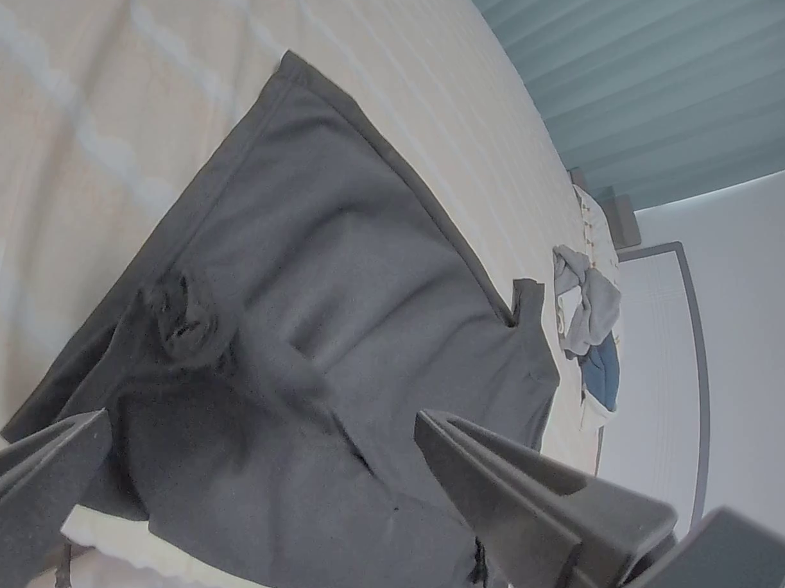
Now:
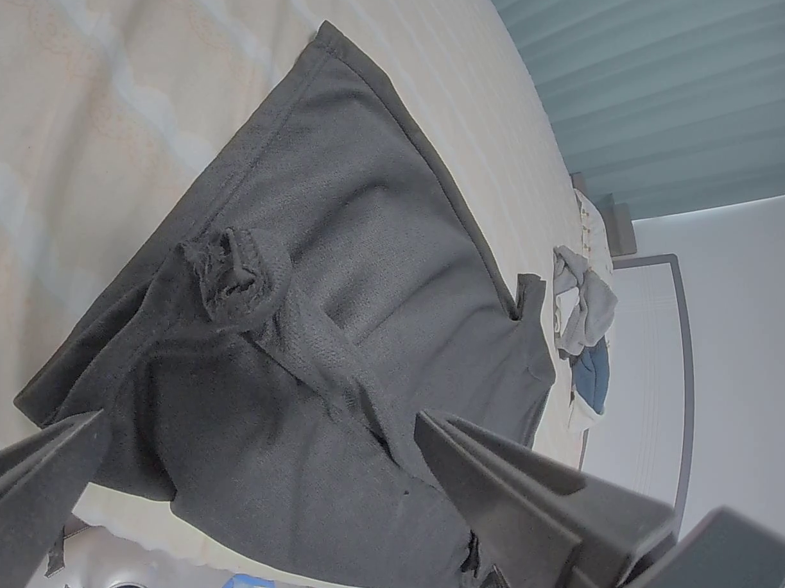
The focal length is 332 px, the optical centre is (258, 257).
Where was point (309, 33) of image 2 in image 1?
[272, 64]
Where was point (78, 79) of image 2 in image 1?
[44, 137]
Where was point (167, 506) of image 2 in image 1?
[145, 527]
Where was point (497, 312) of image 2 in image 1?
[490, 321]
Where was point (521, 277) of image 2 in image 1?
[516, 282]
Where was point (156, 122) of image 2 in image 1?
[120, 171]
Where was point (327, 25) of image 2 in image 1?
[289, 54]
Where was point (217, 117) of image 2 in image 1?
[179, 160]
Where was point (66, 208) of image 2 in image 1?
[39, 258]
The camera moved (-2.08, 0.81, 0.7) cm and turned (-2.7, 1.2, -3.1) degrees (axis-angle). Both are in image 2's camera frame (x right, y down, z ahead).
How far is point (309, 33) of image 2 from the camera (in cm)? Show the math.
In image 1: (272, 64)
Lens distortion: too large to triangulate
Depth ≈ 19.8 cm
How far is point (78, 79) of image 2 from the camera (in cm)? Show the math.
In image 1: (44, 137)
Lens distortion: too large to triangulate
Depth ≈ 11.5 cm
